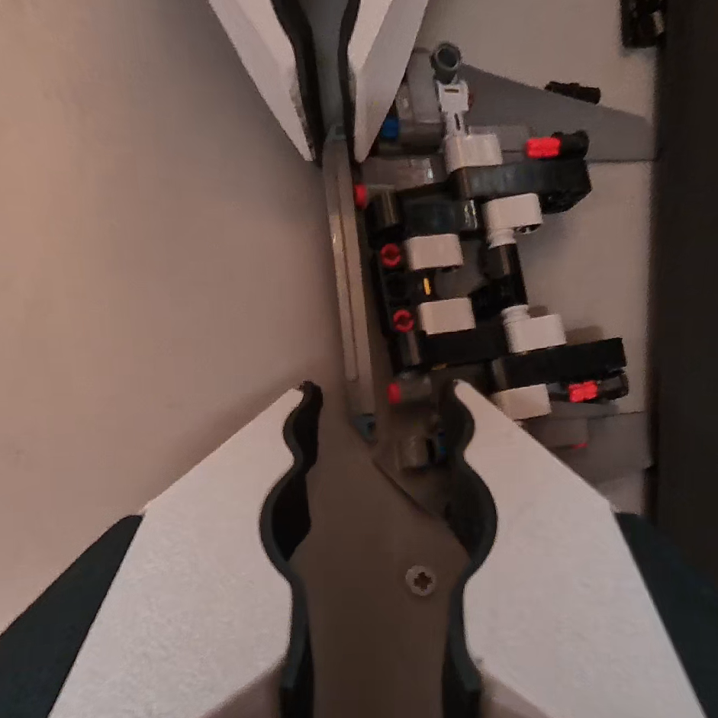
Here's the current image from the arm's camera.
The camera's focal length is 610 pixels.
nearer item, the lego model at (474, 268) vs pixel (230, 656): pixel (230, 656)
pixel (47, 331) z-depth (cm): 14.5
the lego model at (474, 268) to pixel (112, 299) straight line (cm): 9.2
spatial distance pixel (157, 49) to pixel (230, 656) (cm): 15.0
depth excess of pixel (157, 49) over pixel (555, 629) (cm): 9.7
3D dist pixel (49, 36) to pixel (555, 629) (cm): 16.9
pixel (112, 299) z distance from camera (cm): 15.0
true distance pixel (256, 219) to pixel (47, 331) (cm): 5.6
